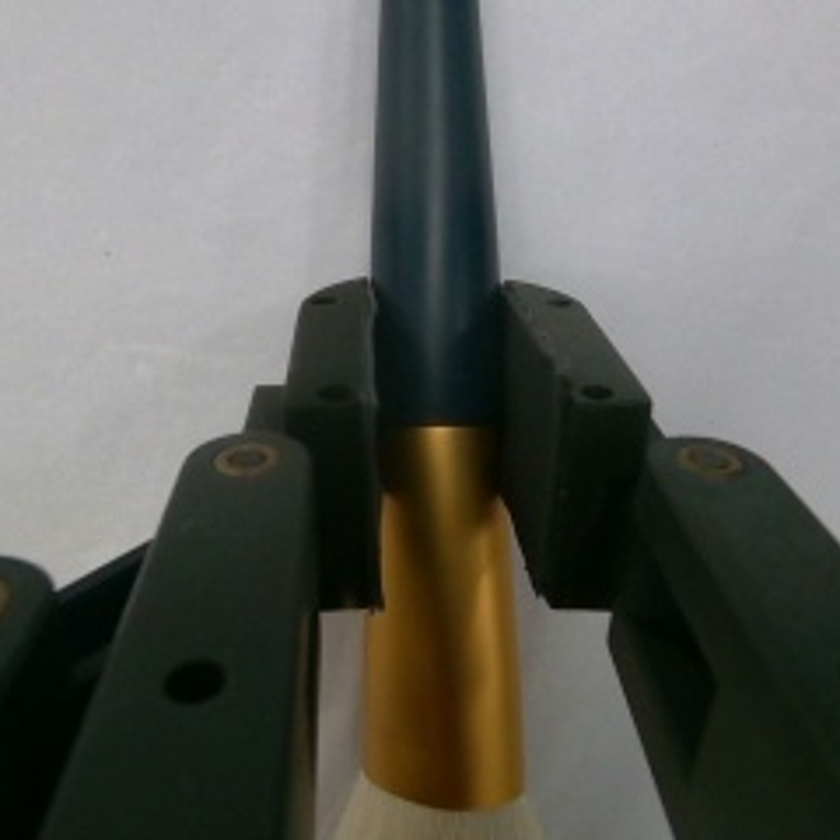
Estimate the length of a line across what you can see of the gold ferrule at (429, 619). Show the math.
Actual size ≈ 1.6 cm
Opposite edges: (372, 619), (512, 619)
Apparent size = 512 - 372 = 140 px
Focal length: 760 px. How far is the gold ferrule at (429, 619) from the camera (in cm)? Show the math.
Distance from the camera = focal length × actual size / apparent size = 760 × 1.6 / 140 = 8.7 cm
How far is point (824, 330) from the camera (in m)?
0.112
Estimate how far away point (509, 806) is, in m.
0.087
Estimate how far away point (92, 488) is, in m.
0.107
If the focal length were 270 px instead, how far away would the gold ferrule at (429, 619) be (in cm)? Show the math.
Distance from the camera = focal length × actual size / apparent size = 270 × 1.6 / 140 = 3.1 cm
